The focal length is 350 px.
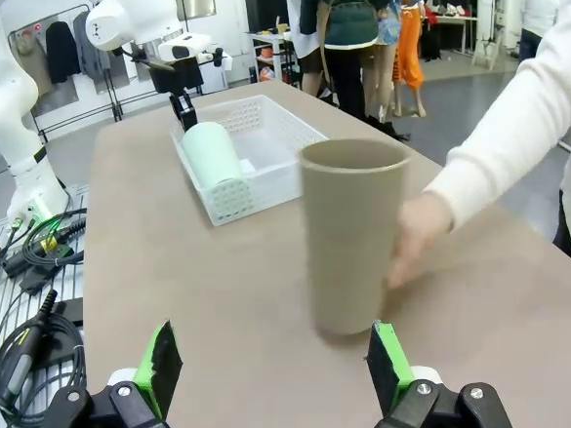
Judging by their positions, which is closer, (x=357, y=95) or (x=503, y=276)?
(x=503, y=276)

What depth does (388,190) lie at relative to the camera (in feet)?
0.78

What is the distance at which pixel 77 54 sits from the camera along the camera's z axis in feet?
10.18

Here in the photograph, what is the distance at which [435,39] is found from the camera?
443.6cm

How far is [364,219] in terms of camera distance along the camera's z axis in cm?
24.5

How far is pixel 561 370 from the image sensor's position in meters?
0.25

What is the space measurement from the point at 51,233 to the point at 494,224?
91.0 centimetres

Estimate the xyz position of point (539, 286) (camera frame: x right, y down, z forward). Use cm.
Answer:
(30.8, 8.5, 34.5)

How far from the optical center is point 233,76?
4.09 metres

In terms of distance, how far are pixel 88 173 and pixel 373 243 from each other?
2902 millimetres

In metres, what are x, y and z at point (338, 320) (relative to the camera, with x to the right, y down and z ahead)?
(0.047, 0.095, 0.305)

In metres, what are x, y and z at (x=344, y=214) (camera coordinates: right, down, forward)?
(0.041, 0.000, 0.245)

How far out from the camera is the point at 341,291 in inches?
11.25

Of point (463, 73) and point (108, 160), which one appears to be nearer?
point (108, 160)

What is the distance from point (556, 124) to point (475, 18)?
597.9 centimetres

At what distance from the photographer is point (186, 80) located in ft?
1.88

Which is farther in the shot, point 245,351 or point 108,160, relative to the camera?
point 108,160

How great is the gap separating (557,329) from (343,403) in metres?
0.26

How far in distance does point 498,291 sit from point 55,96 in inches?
169.69

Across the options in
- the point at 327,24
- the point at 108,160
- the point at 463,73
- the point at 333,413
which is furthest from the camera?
the point at 463,73

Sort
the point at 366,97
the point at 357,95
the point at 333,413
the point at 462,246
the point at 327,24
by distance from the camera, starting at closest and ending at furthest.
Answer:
the point at 333,413, the point at 462,246, the point at 327,24, the point at 357,95, the point at 366,97

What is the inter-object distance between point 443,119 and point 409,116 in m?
0.32

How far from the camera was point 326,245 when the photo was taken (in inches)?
10.46
